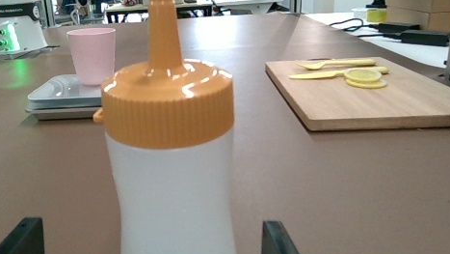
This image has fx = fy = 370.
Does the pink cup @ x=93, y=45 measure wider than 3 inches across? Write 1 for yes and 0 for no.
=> 0
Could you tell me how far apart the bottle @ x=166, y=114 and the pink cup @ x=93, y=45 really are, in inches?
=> 18.3 inches
